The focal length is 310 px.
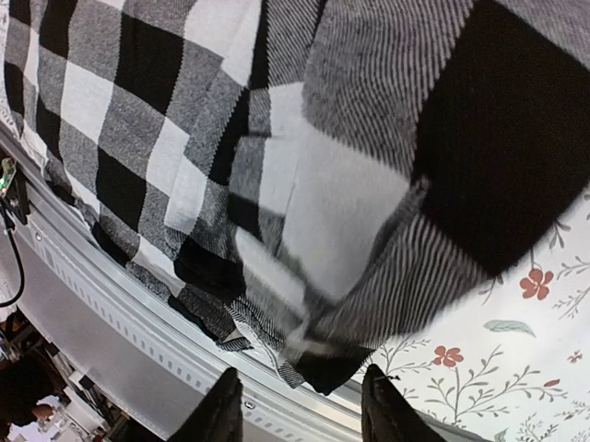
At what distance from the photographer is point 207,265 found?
0.450 ft

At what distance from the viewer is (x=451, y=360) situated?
0.145m

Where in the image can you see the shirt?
(350, 203)

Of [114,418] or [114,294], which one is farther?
[114,418]

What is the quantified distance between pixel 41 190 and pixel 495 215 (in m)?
0.334

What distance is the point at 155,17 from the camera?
10.4 cm

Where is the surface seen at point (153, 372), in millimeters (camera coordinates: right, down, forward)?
(-158, 170, 295)

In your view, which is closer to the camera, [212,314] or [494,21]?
[494,21]

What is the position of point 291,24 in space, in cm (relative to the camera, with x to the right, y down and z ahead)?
(-0.2, -6.0, 8.4)

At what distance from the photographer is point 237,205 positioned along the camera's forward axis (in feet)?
0.413

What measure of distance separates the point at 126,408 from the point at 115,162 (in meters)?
0.590

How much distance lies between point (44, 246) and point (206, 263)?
0.889 ft

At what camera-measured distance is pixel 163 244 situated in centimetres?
16.6

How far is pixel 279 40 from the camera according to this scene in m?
0.087

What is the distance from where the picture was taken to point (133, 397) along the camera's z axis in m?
0.405

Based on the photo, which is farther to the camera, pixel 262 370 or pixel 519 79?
pixel 262 370

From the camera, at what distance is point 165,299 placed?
17.2 cm

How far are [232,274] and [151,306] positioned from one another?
0.125m
